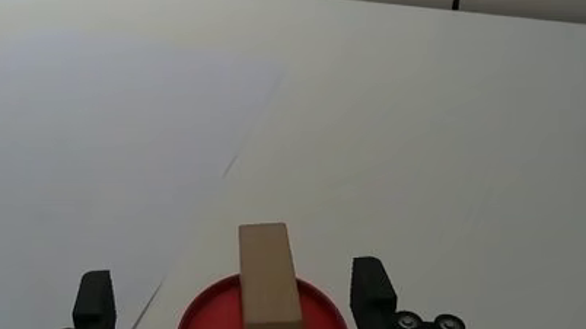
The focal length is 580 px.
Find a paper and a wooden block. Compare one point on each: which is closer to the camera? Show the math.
Paper: pixel (70, 156), depth ≈ 31.6 cm
Wooden block: pixel (271, 312), depth ≈ 19.0 cm
Compare the depths: 19.0 < 31.6
Closer to the camera: wooden block
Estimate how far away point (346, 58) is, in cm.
39.2
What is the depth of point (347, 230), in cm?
26.8
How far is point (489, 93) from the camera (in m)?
0.353
